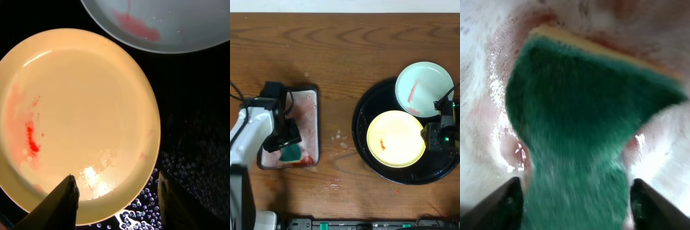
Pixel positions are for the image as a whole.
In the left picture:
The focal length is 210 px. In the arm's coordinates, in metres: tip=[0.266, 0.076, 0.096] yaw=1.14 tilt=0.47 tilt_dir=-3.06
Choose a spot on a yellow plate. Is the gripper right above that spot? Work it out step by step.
Yellow plate: at (75, 109)
Going straight down, the gripper lands at: (138, 150)
Gap right in the image: about -0.064 m
Gap up in the image: about 0.038 m
Image right, in the arm's axes = (cos(yaw), sin(yaw)) = (cos(1.14), sin(1.14)) = (0.418, 0.909)
Image up, in the arm's axes = (-sin(yaw), cos(yaw)) = (-0.909, 0.418)
Move = gap right * image right + gap up * image up = -0.064 * (0.418, 0.909) + 0.038 * (-0.909, 0.418) = (-0.061, -0.042) m
New position = tip + move = (0.266, 0.076) + (-0.061, -0.042) = (0.205, 0.034) m
Length of the move = sqrt((-0.061)^2 + (-0.042)^2) = 0.074 m
Lined up (within 0.02 m)? 0.074 >= 0.02, so no
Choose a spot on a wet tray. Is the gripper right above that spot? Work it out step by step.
Wet tray: at (229, 128)
Going straight down, the gripper lands at: (138, 150)
Gap right in the image: about 0.075 m
Gap up in the image: about 0.023 m
Image right, in the arm's axes = (cos(yaw), sin(yaw)) = (cos(1.14), sin(1.14)) = (0.418, 0.909)
Image up, in the arm's axes = (-sin(yaw), cos(yaw)) = (-0.909, 0.418)
Move = gap right * image right + gap up * image up = 0.075 * (0.418, 0.909) + 0.023 * (-0.909, 0.418) = (0.010, 0.078) m
New position = tip + move = (0.266, 0.076) + (0.010, 0.078) = (0.276, 0.154) m
Length of the move = sqrt(0.010^2 + 0.078^2) = 0.079 m
Lined up (within 0.02 m)? 0.079 >= 0.02, so no
